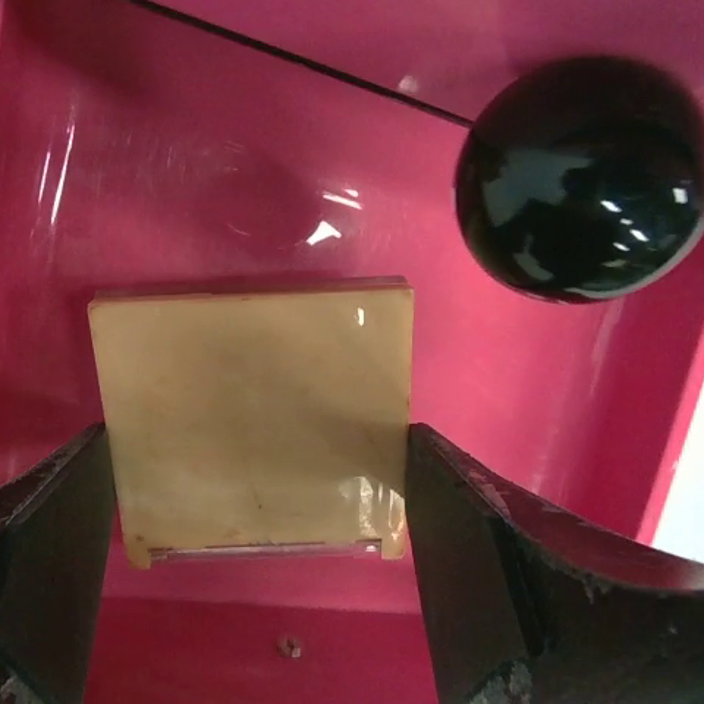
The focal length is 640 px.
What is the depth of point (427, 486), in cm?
12.1
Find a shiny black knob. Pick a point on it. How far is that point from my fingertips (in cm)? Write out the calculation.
Where the fingertips would meet: pixel (261, 433), depth ≈ 14.9 cm
Shiny black knob: pixel (585, 162), depth ≈ 7.0 cm
Ahead = object depth − fingertip depth = 7.0 − 14.9 = -7.9 cm
Right of the fingertips ≈ 3.7 cm
Down from the fingertips ≈ -4.0 cm
Total distance = √(ahead² + right² + down²) = √((-7.9)² + 3.7² + (-4.0)²) = 9.6 cm
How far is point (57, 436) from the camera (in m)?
0.156
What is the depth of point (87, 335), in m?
0.153
